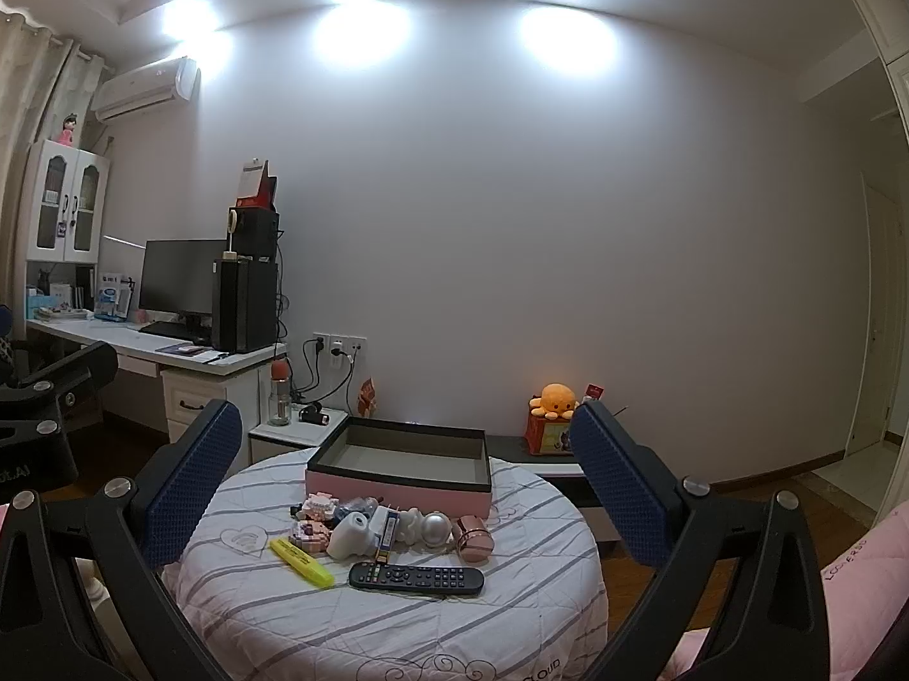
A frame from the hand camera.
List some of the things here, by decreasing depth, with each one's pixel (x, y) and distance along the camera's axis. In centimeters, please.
white air conditioner: [169, 81]; 170.3 cm
black computer monitor: [177, 275]; 166.2 cm
black computer tower: [244, 320]; 143.8 cm
orange plush toy: [556, 401]; 140.4 cm
pink and black box: [405, 466]; 67.7 cm
black remote control: [366, 575]; 36.1 cm
yellow highlighter: [305, 564]; 35.8 cm

